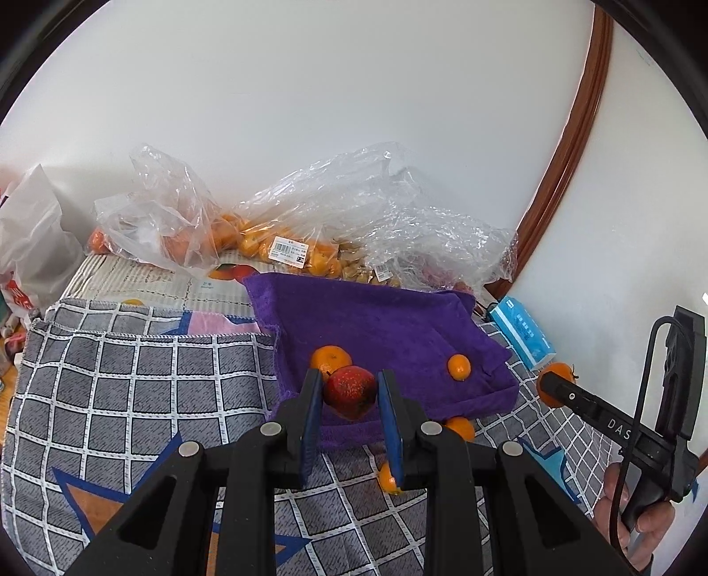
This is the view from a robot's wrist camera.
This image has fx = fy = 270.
the point at x=272, y=156 distance to camera	0.382 meters
the point at x=330, y=332 camera range	0.326 meters
Euclidean the point at x=455, y=199–the point at x=201, y=210	0.519 meters
the point at x=501, y=407 distance from the point at x=272, y=156	0.512 meters
